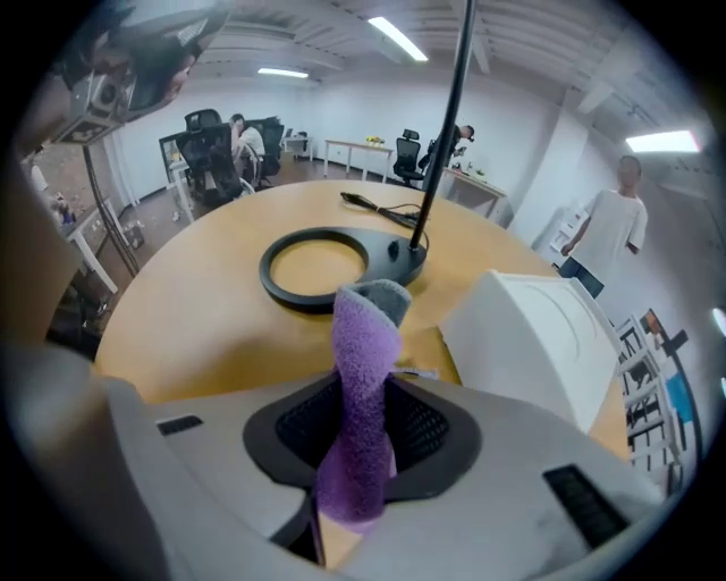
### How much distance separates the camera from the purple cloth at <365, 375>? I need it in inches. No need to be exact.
3 inches.

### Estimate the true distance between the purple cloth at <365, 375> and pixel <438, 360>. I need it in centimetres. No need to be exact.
9 centimetres.

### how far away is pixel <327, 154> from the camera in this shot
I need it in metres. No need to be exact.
3.23 metres.

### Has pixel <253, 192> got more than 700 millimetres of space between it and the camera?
Yep.

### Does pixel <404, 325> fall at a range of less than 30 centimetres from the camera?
Yep.

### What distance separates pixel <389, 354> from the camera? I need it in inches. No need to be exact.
4 inches.

